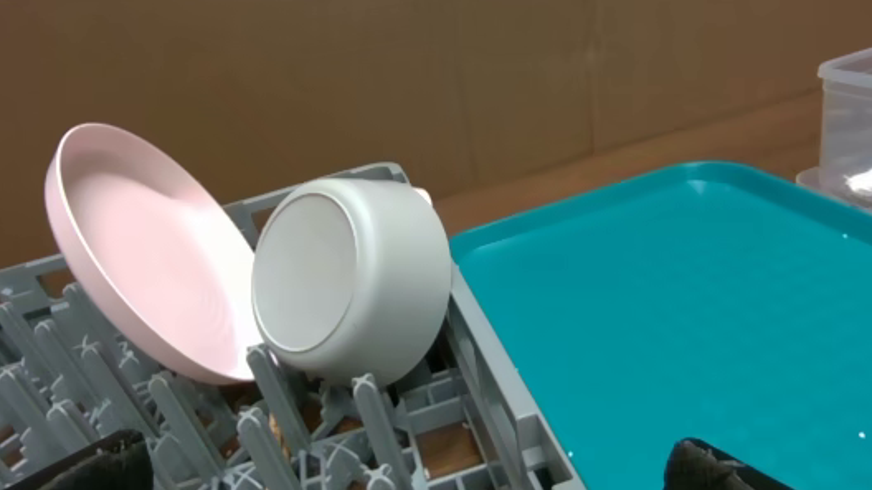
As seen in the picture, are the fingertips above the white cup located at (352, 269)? no
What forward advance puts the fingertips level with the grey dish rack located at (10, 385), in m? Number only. 0.180
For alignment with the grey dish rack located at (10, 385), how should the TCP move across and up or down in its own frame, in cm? left: 23.6; down: 12.7
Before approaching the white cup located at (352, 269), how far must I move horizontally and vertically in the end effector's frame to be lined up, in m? left: 0.026; down: 0.035
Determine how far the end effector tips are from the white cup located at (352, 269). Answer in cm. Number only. 15.6
